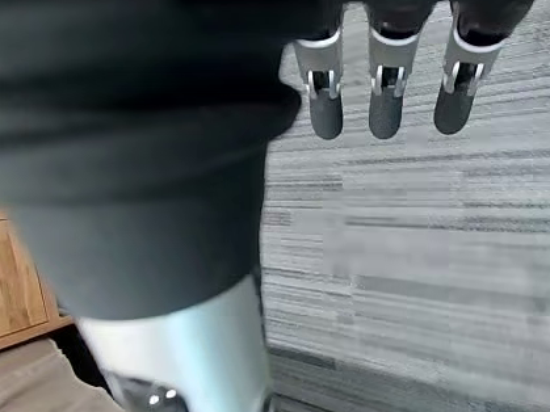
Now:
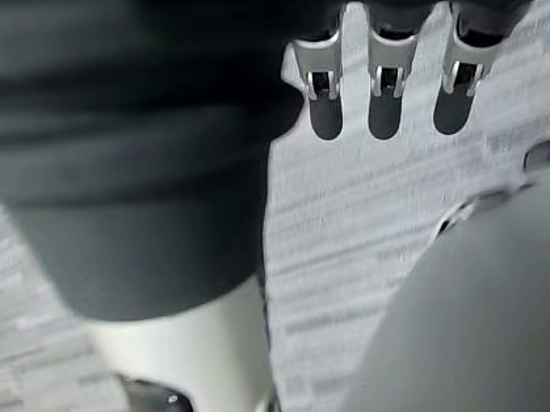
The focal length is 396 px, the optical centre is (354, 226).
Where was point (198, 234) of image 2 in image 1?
on the gripper
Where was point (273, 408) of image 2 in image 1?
on the gripper
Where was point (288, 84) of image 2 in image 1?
on the gripper
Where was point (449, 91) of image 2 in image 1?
on the gripper
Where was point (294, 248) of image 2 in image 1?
[377, 144]
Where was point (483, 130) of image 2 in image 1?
out of view
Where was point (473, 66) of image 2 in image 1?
on the gripper
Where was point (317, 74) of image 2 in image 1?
on the gripper
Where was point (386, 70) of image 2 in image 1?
on the gripper
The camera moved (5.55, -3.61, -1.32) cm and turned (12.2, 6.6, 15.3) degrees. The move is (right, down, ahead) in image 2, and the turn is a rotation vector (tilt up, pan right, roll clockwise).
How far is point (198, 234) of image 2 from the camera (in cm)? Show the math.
Match in image 1: it moves with the camera, so can't triangulate
Depth by eye ≈ 6.3 cm
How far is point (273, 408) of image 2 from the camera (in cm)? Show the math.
Match in image 1: it moves with the camera, so can't triangulate
Depth by eye ≈ 9.0 cm
